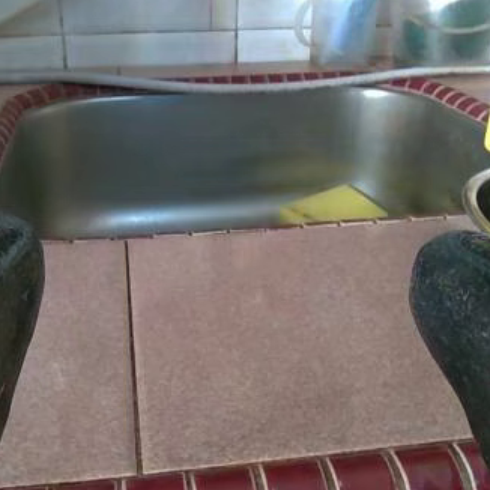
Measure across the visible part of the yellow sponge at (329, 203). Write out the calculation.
Physical size ≈ 9.2 cm
Opposite edges: (285, 206), (372, 201)
Size in pixels = sqrt((372 - 285)^2 + (206 - 201)^2) = 87 px
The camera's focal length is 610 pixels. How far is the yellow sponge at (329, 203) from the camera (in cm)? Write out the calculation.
Distance = focal length * physical size / size in pixels = 610 * 9.2 / 87 = 64.5 cm
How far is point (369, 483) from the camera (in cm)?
17.4
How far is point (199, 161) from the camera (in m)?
0.635
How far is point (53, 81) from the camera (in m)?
0.599
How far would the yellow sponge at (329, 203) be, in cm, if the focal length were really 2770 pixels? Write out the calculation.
Distance = focal length * physical size / size in pixels = 2770 * 9.2 / 87 = 292.9 cm
